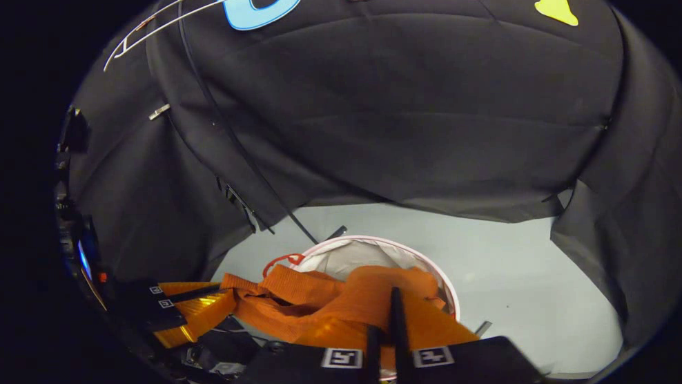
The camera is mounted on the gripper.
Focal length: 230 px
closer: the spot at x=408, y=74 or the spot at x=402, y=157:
the spot at x=408, y=74
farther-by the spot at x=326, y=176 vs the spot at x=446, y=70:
539 mm
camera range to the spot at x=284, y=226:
1421 mm
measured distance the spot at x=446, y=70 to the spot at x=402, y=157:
393 mm
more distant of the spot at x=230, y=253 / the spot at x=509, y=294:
the spot at x=230, y=253
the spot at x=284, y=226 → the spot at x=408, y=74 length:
1237 mm
